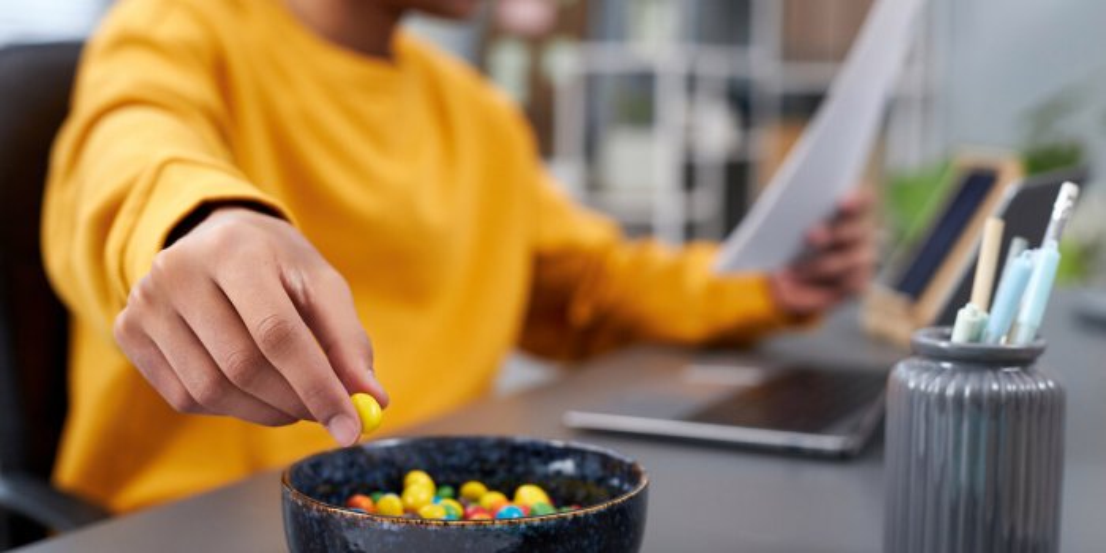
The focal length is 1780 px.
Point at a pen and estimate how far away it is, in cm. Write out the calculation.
Location: (1045, 269)
Opposite edges: (1021, 343), (1070, 182)
Apparent size = sqrt((1070 - 1021)**2 + (343 - 182)**2) = 168 px
Real size ~ 6.9 cm
Distance = focal length * real size / apparent size = 1780 * 6.9 / 168 = 73.1 cm
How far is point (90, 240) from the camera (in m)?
0.890
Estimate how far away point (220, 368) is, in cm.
72.0
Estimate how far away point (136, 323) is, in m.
0.743
